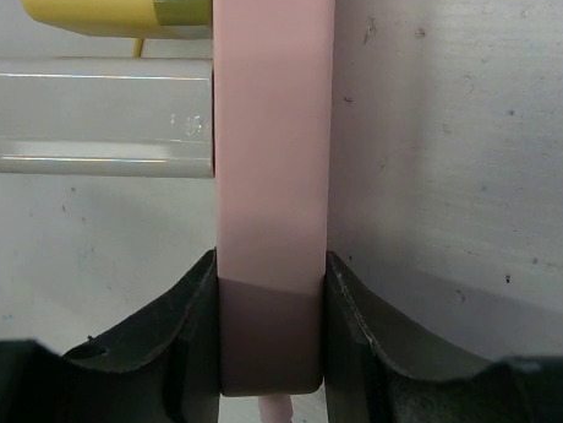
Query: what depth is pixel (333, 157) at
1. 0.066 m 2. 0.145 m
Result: 2
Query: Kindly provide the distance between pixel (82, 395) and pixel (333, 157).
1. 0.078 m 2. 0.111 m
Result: 2
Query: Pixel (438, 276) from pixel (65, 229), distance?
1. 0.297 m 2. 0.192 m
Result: 2
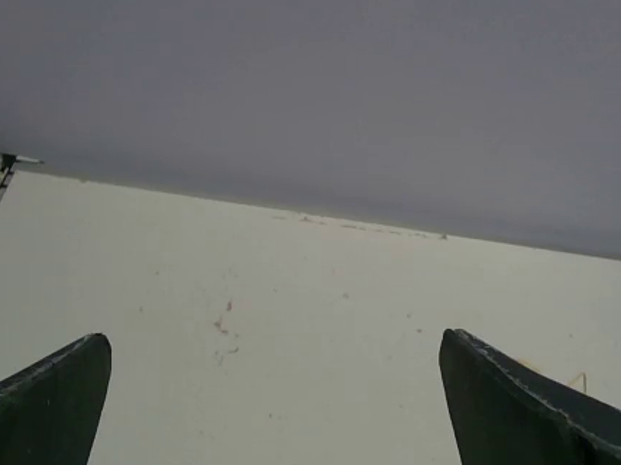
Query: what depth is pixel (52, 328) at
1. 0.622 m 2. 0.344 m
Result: 1
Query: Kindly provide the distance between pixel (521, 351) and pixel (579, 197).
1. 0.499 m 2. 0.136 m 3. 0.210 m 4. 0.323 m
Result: 4
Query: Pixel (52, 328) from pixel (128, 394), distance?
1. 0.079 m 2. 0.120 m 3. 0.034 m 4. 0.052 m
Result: 2
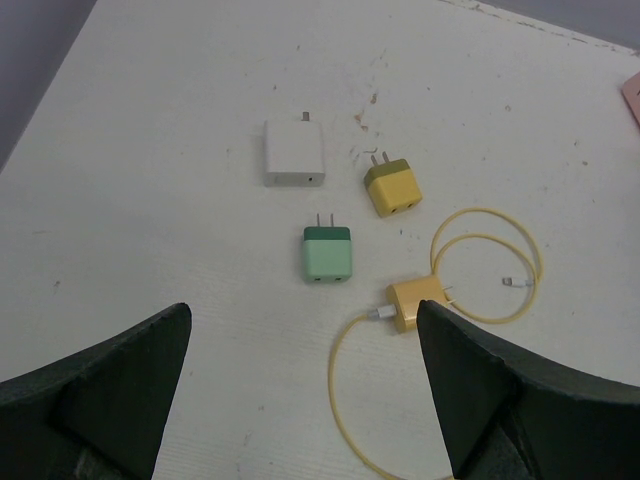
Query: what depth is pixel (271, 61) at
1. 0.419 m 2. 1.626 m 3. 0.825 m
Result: 1
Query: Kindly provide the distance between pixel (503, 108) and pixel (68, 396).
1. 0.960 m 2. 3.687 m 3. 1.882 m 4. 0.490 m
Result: 4
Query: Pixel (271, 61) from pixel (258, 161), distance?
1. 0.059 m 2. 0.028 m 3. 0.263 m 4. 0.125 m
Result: 4
